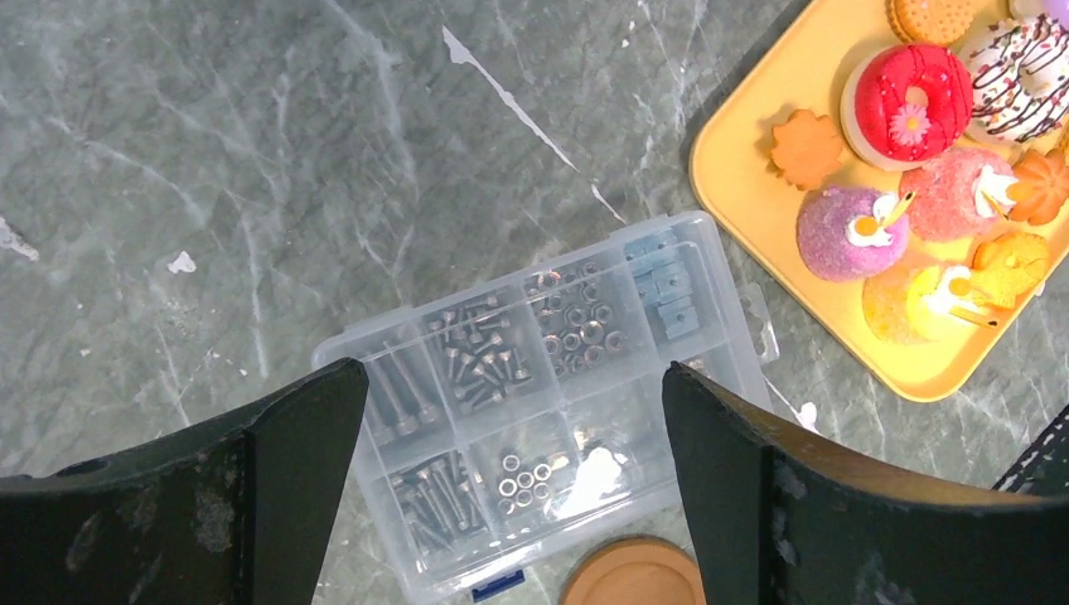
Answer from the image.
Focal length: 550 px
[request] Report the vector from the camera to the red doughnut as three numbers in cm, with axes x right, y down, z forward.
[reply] (20.2, -12.9, 28.8)
